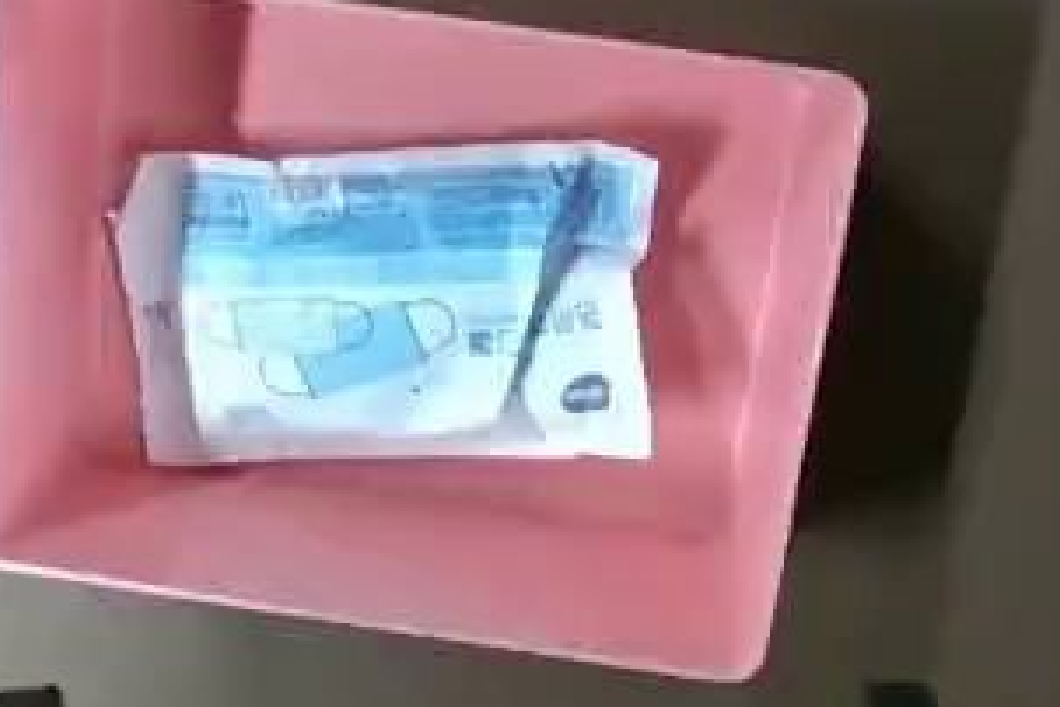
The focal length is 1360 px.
Looking from the pink box near column 376, row 586 in the image, is the wrapped new mask up or down? Answer: Up
Based on the photo, is the wrapped new mask too wide to grip with fingers that open to 6 cm? True or false? Answer: True
